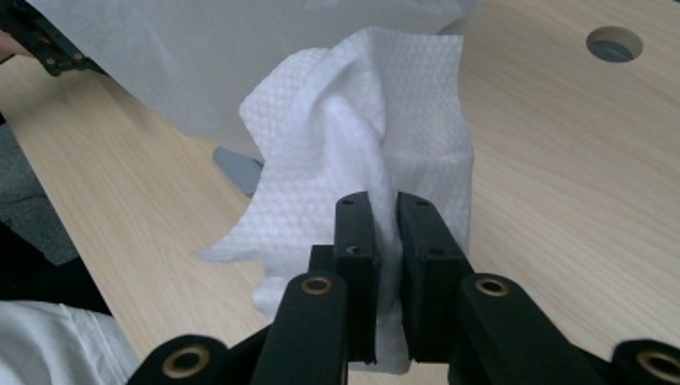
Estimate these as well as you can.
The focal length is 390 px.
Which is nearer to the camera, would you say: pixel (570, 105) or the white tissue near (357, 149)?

the white tissue near (357, 149)

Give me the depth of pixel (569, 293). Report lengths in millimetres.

281 mm

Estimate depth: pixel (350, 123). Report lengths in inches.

4.5 in

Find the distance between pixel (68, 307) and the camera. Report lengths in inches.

15.4 in

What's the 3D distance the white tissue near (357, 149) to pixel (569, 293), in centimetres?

25.0 cm

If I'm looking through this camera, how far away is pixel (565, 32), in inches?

15.3 in

